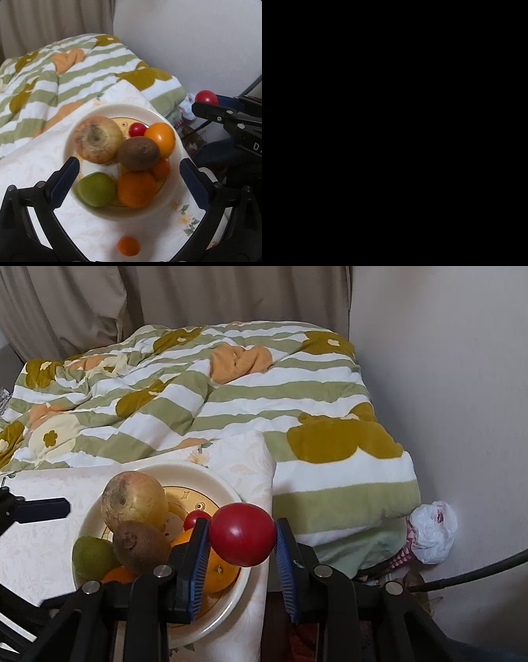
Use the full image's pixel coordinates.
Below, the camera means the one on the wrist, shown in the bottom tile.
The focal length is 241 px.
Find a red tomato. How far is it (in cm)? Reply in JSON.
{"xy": [242, 535], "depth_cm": 10.0}
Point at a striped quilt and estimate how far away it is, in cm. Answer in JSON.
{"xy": [200, 401], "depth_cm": 67.7}
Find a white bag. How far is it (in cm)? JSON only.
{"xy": [434, 527], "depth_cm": 43.3}
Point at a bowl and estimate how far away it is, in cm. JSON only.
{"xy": [236, 593], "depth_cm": 17.3}
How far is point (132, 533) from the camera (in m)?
0.163
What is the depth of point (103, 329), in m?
1.047
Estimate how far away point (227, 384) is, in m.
0.725
